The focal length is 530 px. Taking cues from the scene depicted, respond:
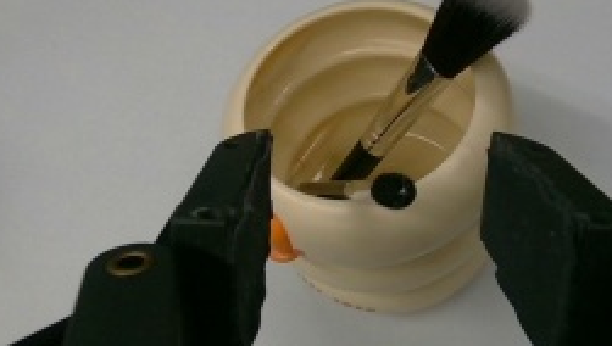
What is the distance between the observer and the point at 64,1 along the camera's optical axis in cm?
40.2

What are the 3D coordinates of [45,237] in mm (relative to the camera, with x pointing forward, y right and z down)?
(304, -145, 36)

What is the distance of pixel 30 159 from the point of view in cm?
33.4

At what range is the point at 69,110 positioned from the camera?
0.346 m

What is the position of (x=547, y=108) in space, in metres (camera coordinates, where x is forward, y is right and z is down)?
(0.260, 0.122, -0.032)

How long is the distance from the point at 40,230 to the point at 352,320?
18.7 centimetres

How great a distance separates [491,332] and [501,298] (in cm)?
1.5

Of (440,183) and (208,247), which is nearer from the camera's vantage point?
(208,247)

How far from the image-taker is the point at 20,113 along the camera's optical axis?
356 millimetres

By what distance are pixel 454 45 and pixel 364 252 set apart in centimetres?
6.8

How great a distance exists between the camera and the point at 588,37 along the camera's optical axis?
271mm

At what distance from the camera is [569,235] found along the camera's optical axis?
0.230 ft

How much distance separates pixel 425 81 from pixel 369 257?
0.197ft

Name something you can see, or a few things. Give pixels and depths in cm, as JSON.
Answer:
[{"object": "cream pot", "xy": [364, 215], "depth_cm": 15.5}, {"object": "brush", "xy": [420, 84], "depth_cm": 17.4}]

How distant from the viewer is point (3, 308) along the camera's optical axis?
0.290 meters

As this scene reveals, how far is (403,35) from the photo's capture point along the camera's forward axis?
0.199m

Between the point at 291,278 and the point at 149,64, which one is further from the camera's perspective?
the point at 149,64

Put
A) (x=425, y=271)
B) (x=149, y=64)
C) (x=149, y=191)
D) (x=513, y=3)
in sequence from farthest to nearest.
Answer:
(x=149, y=64) > (x=149, y=191) > (x=425, y=271) > (x=513, y=3)
